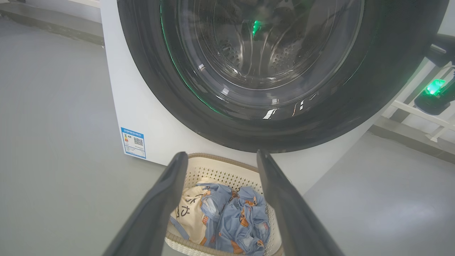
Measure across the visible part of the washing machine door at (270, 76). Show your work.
Actual span ≈ 46.7 cm
Opposite edges: (142, 76), (410, 76)
Span in pixels = 410 - 142 = 268 px
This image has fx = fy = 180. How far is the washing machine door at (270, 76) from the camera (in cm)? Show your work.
Distance = focal length × actual span / span in pixels = 180 × 46.7 / 268 = 31.4 cm
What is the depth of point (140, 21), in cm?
29.1
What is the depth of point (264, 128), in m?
0.381
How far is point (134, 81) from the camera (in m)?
0.388
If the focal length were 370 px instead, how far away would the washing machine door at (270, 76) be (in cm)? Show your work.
Distance = focal length × actual span / span in pixels = 370 × 46.7 / 268 = 64.5 cm
